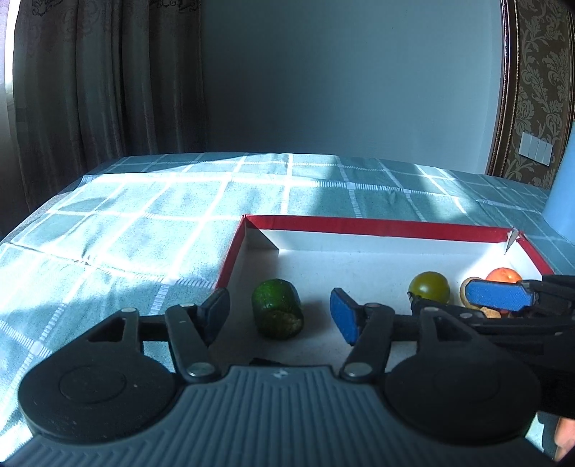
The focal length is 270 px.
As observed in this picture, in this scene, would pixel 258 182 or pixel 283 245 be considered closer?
pixel 283 245

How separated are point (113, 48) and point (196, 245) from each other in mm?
792

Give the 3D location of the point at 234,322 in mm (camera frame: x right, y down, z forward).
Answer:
(-33, 66, 177)

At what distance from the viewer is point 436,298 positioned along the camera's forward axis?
0.524ft

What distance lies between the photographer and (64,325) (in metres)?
0.153

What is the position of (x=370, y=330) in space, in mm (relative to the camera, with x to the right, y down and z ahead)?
(29, 34, 79)

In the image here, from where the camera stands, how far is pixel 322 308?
0.190 m

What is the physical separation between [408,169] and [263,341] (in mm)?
452

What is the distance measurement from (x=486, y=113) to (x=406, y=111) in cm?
33.7

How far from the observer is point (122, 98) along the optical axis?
2.283 ft

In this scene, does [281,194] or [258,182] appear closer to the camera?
[281,194]

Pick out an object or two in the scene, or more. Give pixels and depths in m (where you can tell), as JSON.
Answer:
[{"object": "blue kettle", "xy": [562, 201]}, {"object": "shallow red-rimmed box", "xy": [377, 225], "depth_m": 0.239}, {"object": "green tomato", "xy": [429, 286], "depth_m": 0.167}]

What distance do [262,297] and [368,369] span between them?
0.368 ft

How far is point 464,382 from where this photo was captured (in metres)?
0.046

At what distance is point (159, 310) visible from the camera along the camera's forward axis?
0.183m

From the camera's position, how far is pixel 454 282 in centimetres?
20.9

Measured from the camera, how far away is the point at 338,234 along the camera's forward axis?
0.242 metres

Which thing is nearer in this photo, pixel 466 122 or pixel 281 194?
pixel 281 194
